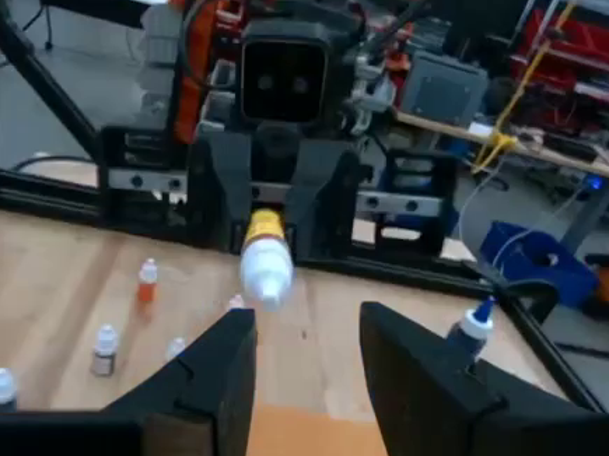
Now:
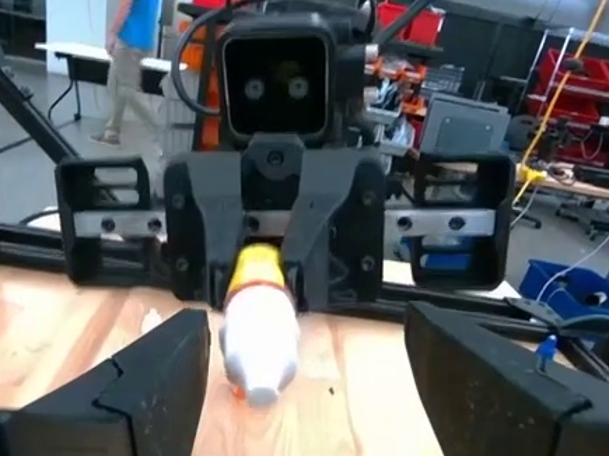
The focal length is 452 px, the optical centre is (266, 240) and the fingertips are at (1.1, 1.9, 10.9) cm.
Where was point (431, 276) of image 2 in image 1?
[390, 243]
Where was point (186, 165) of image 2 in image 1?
[208, 143]
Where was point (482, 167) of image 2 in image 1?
[436, 164]
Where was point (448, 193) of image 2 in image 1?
[409, 181]
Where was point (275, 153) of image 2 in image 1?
[278, 138]
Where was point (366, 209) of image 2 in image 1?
[344, 189]
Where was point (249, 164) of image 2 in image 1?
[258, 145]
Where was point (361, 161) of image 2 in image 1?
[344, 152]
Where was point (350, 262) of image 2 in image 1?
[328, 228]
